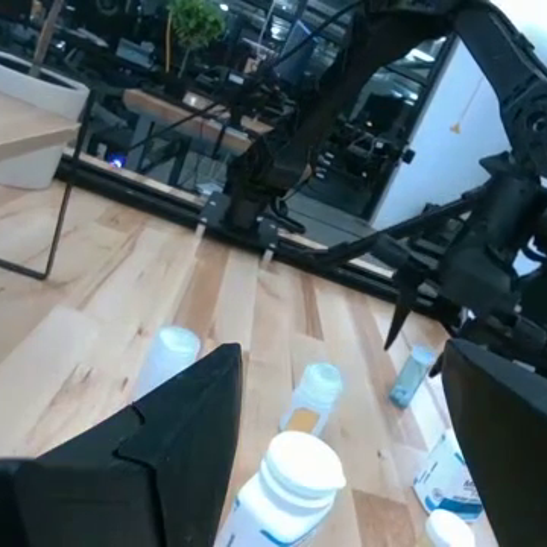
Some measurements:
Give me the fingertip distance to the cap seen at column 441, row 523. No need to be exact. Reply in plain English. Distance from the fingertips to the cap seen at column 441, row 523: 0.21 m.
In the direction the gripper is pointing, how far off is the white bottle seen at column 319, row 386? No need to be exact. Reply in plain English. Looking down the gripper's axis, the fingertips are behind the white bottle seen at column 319, row 386 by 0.22 m.
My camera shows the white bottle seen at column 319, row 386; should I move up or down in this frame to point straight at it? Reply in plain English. In the wrist camera image, pointing straight at the white bottle seen at column 319, row 386 requires the gripper to move down.
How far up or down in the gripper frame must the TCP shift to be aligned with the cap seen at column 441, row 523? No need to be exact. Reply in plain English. In the gripper's own frame, the vertical correction needed to align with the cap seen at column 441, row 523 is 0.16 m down.
